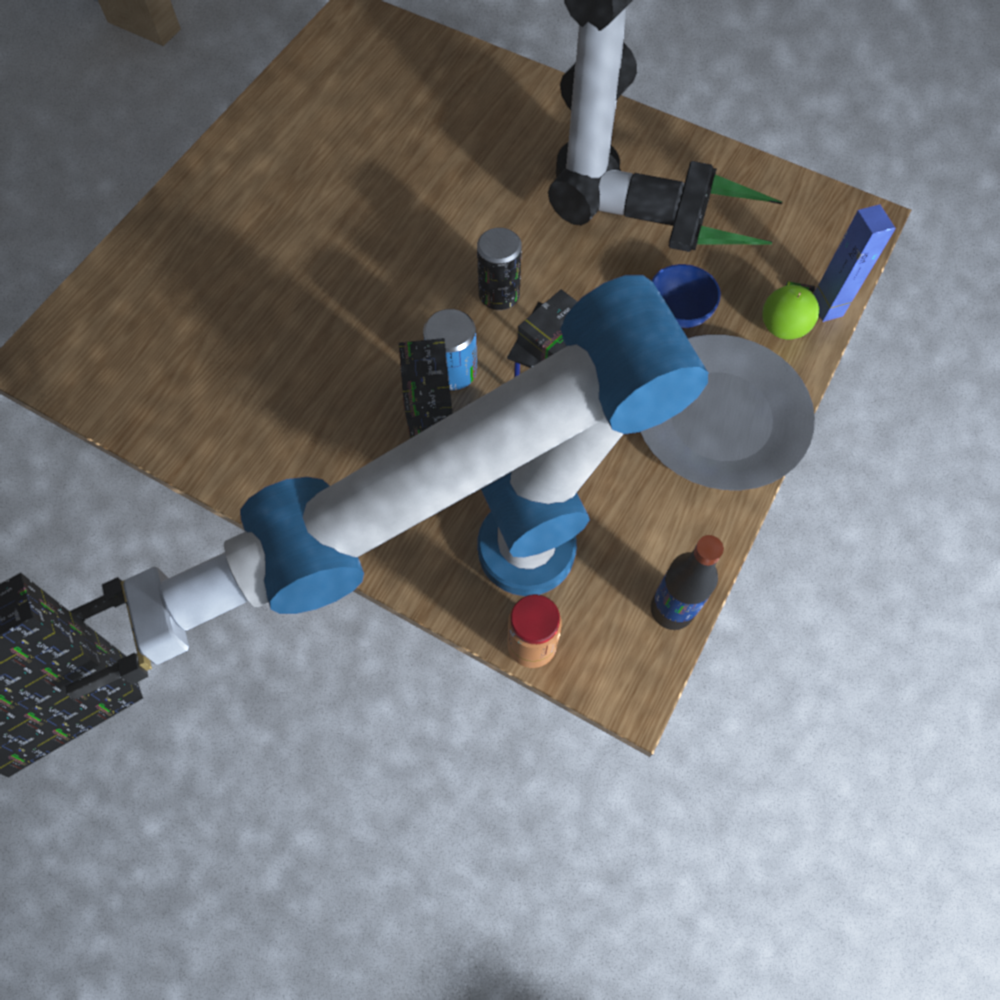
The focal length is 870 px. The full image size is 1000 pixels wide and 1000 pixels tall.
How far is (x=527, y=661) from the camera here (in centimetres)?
111.3

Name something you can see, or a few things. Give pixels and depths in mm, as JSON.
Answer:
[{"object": "bowl", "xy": [688, 293], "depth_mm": 1385}, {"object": "can", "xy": [499, 268], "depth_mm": 1282}]

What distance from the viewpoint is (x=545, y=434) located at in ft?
2.754

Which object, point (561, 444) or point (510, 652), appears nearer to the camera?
point (561, 444)

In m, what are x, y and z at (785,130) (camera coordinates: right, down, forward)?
(0.805, -1.042, 2.462)

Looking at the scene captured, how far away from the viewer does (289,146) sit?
1521 millimetres

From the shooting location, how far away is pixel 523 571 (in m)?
1.165

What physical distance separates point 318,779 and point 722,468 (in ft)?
3.392

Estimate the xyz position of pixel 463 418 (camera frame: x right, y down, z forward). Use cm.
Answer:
(-3.6, -8.0, 85.7)

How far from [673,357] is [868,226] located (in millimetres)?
593

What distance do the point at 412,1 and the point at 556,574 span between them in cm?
225.2

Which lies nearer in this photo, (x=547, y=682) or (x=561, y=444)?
(x=561, y=444)

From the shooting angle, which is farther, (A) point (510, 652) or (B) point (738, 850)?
(B) point (738, 850)

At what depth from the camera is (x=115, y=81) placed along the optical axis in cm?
253.8

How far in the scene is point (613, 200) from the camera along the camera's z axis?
1342 millimetres

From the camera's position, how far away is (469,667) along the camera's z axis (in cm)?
183.7

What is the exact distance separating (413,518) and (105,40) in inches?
97.07

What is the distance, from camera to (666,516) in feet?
4.054
